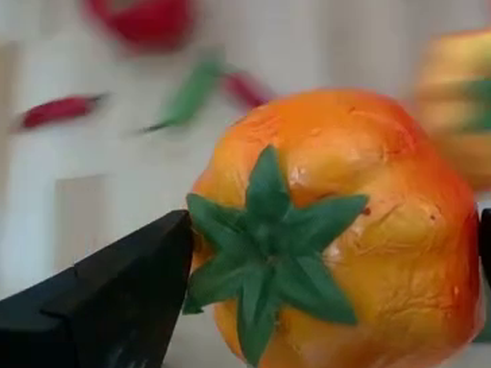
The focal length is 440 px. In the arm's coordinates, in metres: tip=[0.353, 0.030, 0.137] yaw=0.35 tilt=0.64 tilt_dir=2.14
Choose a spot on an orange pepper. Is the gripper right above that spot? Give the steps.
Orange pepper: pixel (331, 250)
Where the gripper would land: (338, 231)
Offset right in the picture ≈ -0.001 m
Offset up in the picture ≈ -0.005 m
Picture right, in the arm's axes = (cos(yaw), sin(yaw)) = (cos(0.35), sin(0.35)) = (0.939, 0.343)
Picture up, in the arm's axes = (-sin(yaw), cos(yaw)) = (-0.343, 0.939)
Move = offset right × picture right + offset up × picture up = -0.001 × (0.939, 0.343) + (-0.005) × (-0.343, 0.939) = (0.001, -0.005) m
New position = tip + move = (0.353, 0.030) + (0.001, -0.005) = (0.354, 0.025) m
Distance to move = √(0.001² + (-0.005)²) = 0.005 m
Lined up (within 0.02 m)? 0.005 < 0.02, so yes
